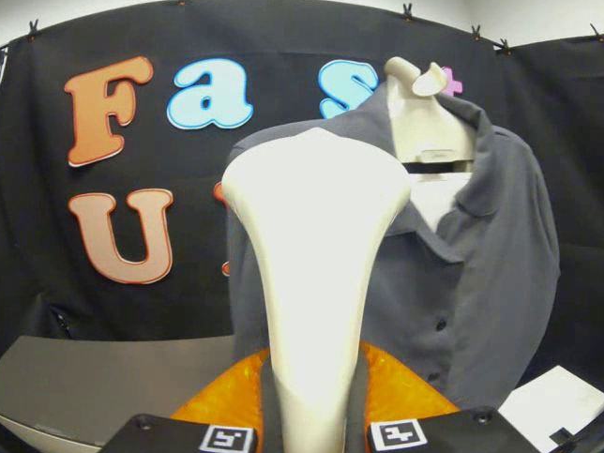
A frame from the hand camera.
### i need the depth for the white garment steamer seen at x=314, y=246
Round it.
That's 4 inches.

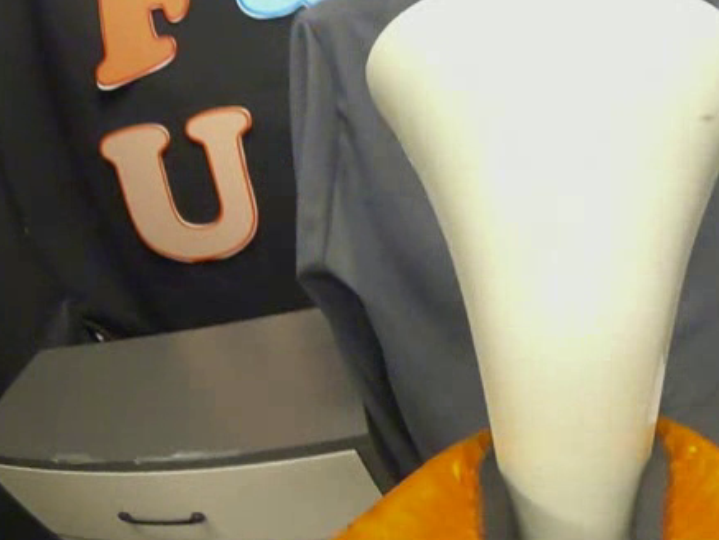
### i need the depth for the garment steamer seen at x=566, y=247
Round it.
That's 4 inches.

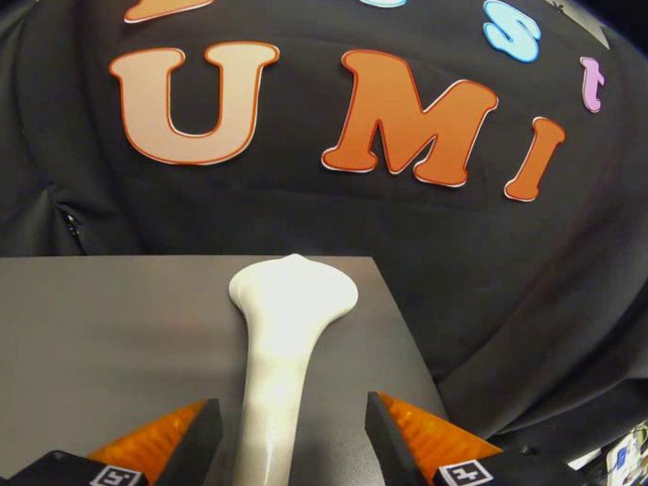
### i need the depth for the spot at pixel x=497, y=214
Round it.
That's 28 inches.

